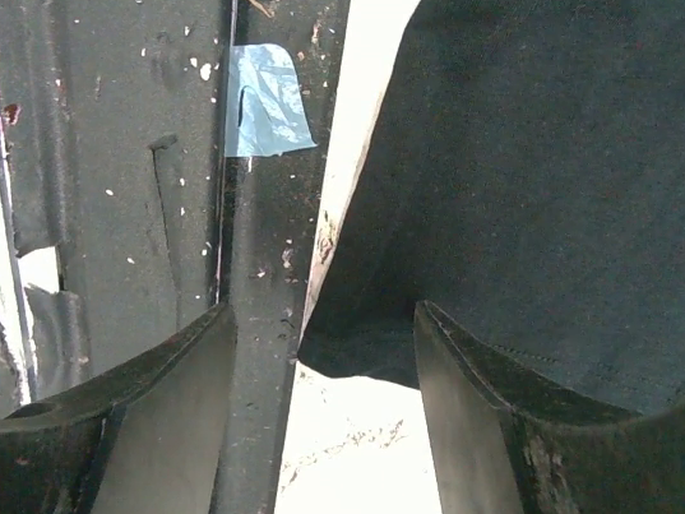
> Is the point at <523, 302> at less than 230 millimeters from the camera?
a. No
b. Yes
b.
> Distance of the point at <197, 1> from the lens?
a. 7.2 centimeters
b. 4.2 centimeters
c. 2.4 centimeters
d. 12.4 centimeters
d.
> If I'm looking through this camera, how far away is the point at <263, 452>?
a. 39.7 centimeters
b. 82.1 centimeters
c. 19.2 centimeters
c.
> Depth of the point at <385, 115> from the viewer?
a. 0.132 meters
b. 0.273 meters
a.
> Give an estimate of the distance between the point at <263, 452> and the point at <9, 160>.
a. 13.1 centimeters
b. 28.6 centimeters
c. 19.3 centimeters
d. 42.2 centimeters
a.
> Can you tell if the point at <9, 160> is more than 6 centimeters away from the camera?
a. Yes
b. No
a.
